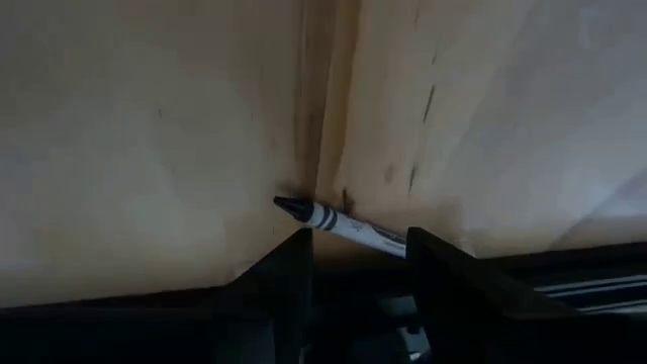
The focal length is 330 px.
Left or right of the claw is the silvery grey crayon @ [310, 212]? Left, no doubt.
